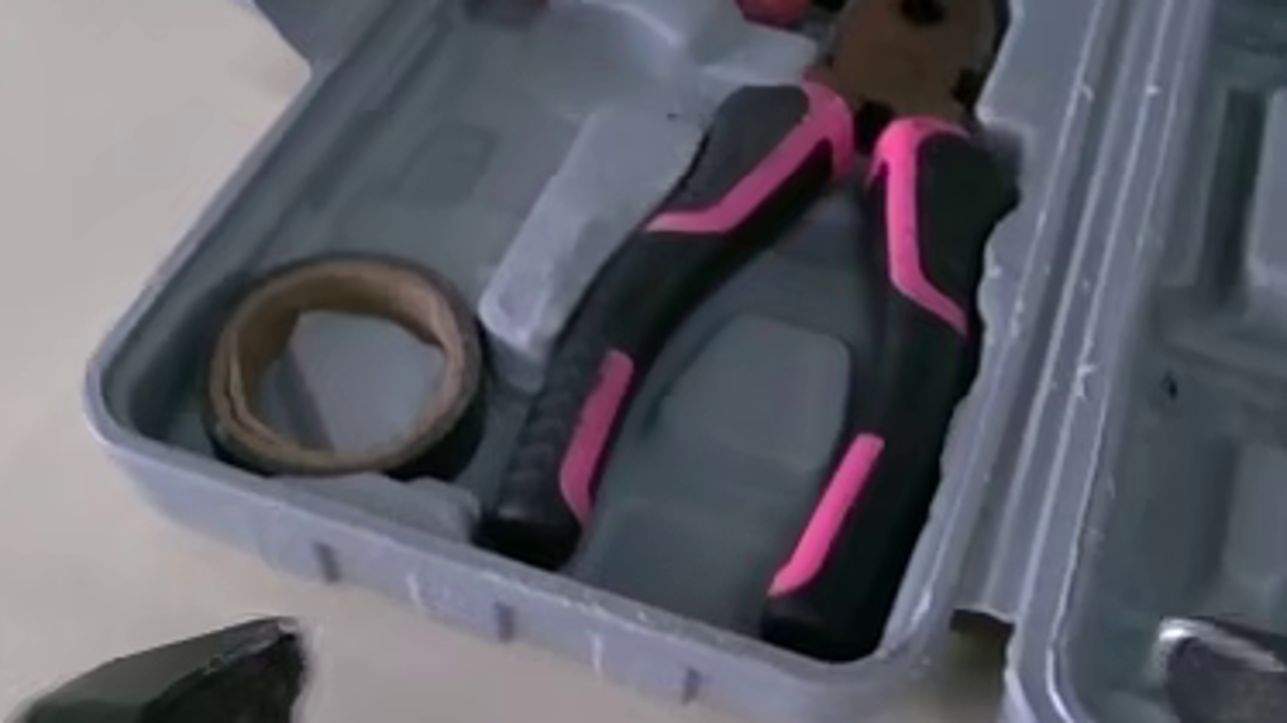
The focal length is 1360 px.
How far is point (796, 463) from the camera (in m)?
0.198
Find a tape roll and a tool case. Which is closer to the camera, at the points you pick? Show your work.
Tape roll: at (235, 376), depth: about 19.3 cm
Tool case: at (366, 542), depth: about 17.3 cm
Compare the depths: 17.3 < 19.3
Closer: tool case
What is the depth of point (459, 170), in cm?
22.8
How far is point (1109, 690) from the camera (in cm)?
16.5
